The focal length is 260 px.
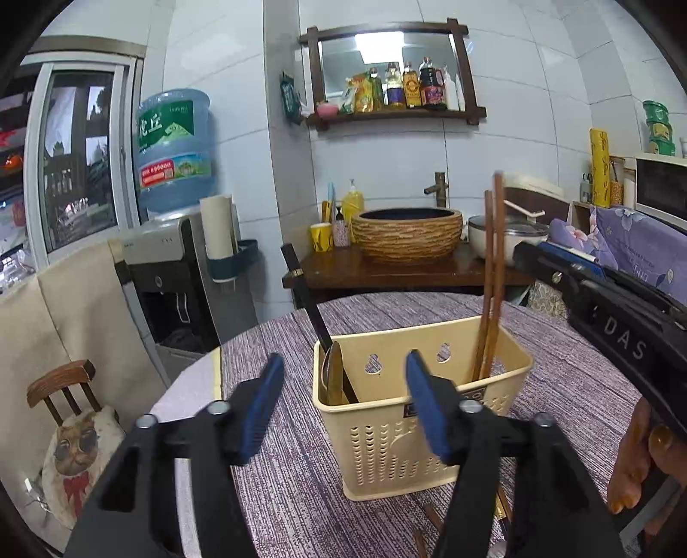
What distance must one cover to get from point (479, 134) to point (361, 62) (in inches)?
24.12

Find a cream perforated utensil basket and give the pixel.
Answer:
(423,447)

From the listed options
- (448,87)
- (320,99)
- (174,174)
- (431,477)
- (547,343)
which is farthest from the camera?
(320,99)

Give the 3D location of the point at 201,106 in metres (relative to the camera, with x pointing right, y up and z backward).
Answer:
(-0.439, 0.560, -0.575)

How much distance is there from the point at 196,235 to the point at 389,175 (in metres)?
0.81

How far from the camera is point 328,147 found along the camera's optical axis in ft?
3.43

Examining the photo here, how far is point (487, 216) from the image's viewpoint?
7.42 inches

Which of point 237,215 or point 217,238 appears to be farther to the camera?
point 237,215

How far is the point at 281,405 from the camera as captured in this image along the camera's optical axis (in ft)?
1.05

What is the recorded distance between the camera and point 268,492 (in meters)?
0.20

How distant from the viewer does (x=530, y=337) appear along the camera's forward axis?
382mm

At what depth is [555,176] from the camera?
2.837 feet

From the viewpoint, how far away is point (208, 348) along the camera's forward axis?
0.72 metres

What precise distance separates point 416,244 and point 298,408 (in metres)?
0.56

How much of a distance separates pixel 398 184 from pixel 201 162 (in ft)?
2.57

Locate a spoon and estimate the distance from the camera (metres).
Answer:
[333,378], 0.155 metres

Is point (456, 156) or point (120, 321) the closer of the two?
point (120, 321)

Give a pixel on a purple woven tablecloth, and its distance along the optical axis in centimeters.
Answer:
(554,386), 26.8 centimeters

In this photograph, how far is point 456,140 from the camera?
0.93m

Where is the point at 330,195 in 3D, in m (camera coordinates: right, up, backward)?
(-0.061, 0.402, -1.085)
